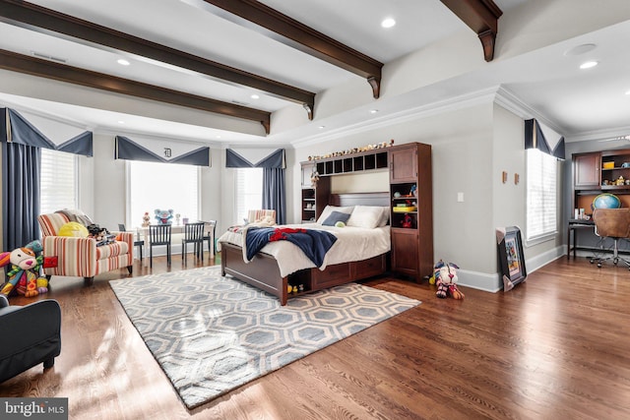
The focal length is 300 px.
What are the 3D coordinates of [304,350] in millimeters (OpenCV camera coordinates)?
(-78, 1062, 2281)

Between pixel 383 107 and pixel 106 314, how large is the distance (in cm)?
422

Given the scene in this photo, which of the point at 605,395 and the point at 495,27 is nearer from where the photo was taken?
the point at 605,395

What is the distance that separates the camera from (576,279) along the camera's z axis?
14.1 ft

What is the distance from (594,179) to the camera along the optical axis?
19.1ft

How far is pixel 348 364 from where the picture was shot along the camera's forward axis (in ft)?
6.91

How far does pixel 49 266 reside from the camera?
12.8 ft

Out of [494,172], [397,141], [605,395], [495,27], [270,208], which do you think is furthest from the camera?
[270,208]

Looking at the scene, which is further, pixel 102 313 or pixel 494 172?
pixel 494 172

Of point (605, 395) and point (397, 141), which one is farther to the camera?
point (397, 141)

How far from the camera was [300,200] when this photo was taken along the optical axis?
628cm

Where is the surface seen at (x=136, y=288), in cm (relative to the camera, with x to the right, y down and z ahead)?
(-233, 103, 394)

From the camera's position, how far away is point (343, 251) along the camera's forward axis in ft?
12.7

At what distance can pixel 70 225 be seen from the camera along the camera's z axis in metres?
4.27

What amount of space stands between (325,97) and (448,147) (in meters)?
2.04

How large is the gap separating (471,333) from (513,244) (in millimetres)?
2108

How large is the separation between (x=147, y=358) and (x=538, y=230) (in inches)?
230

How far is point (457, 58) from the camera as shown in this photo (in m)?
3.30

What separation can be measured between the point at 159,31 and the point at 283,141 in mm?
3630

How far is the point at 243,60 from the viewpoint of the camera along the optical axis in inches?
150

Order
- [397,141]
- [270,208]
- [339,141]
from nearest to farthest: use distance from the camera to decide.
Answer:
[397,141]
[339,141]
[270,208]

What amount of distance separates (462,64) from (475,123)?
2.92 feet

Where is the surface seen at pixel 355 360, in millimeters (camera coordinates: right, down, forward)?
(292, 1075, 2158)
